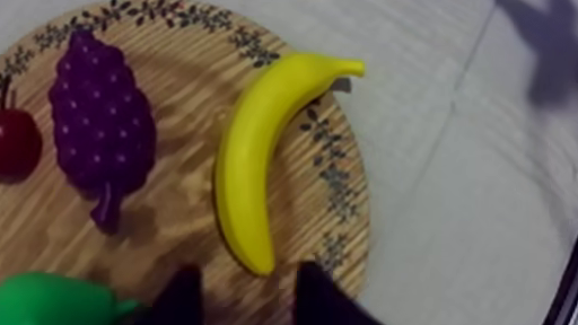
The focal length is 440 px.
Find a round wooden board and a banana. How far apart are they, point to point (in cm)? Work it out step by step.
Round wooden board: at (7, 229), depth ≈ 29.3 cm
Banana: at (301, 73), depth ≈ 26.4 cm
Difference in the image plane ≈ 23.6 cm
Depth difference = 29.3 − 26.4 = 2.9 cm
Straight-line distance = √(difference in the image plane² + depth difference²) = √(23.6² + 2.9²) = 23.8 cm
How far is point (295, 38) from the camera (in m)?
0.32
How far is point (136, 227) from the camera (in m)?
0.29
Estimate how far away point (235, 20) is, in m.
0.31
